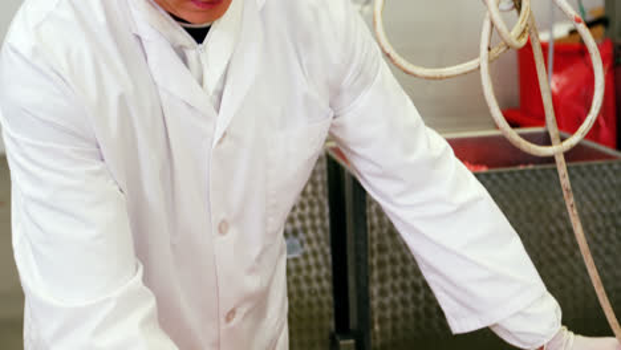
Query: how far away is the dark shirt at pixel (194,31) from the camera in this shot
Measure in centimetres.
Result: 210.1 cm
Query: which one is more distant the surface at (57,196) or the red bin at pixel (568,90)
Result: The red bin at pixel (568,90)
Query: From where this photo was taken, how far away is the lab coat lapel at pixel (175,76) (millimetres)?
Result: 2050 mm
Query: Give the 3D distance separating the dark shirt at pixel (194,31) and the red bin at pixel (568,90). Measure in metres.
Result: 2.316 m
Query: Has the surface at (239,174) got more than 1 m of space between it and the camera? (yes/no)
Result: Yes
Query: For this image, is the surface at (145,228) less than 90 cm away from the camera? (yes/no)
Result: No
